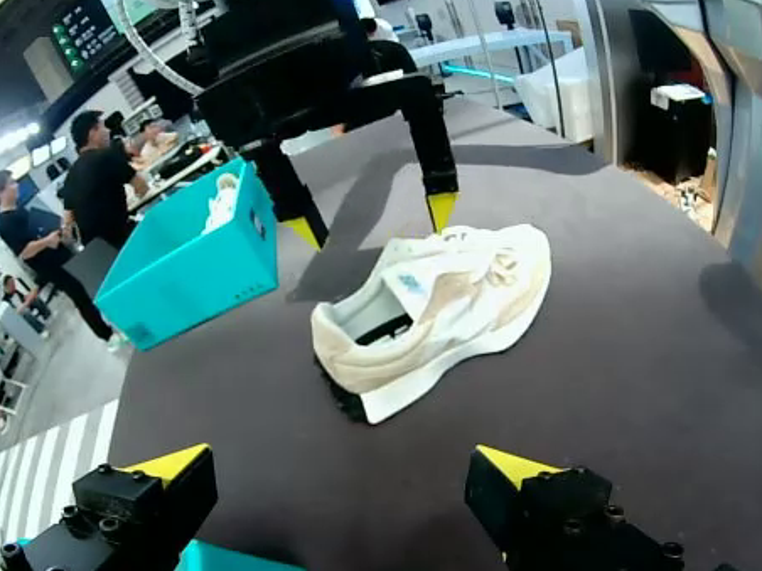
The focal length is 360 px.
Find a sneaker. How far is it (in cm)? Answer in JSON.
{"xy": [440, 309], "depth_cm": 29.7}
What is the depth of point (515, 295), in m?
0.322
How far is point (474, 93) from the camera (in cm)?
316.8
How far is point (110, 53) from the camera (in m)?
3.951
